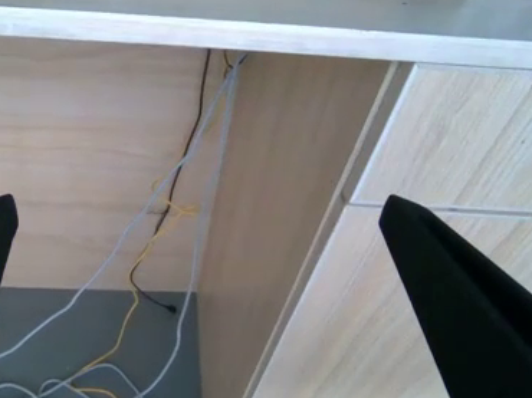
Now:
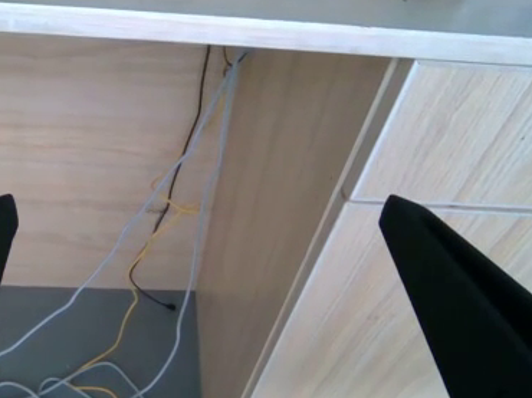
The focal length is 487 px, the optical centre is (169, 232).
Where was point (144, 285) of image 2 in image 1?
[145, 286]
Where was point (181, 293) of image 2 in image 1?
[182, 295]
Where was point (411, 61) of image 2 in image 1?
[411, 64]
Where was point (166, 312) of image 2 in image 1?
[166, 314]
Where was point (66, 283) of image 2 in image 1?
[67, 285]
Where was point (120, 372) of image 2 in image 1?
[120, 374]
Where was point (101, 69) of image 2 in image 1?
[101, 71]
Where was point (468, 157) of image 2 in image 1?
[468, 160]
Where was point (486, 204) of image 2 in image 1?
[487, 207]
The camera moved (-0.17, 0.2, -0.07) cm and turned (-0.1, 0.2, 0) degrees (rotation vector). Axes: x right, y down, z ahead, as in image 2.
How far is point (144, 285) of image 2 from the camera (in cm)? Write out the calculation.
In image 1: (145, 286)
Lens distortion: small
Without the rotation = (145, 286) rotated by (0.1, -0.2, 0) degrees = (143, 285)
Parallax in x = 143 - 144 = -1 px, too small to triangulate
Estimated depth: about 126.5 cm
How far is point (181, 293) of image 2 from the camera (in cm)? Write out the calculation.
In image 1: (182, 295)
Lens distortion: small
Without the rotation = (182, 295) rotated by (0.1, -0.2, 0) degrees = (180, 294)
Parallax in x = 180 - 181 = -1 px, too small to triangulate
Estimated depth: about 126.6 cm
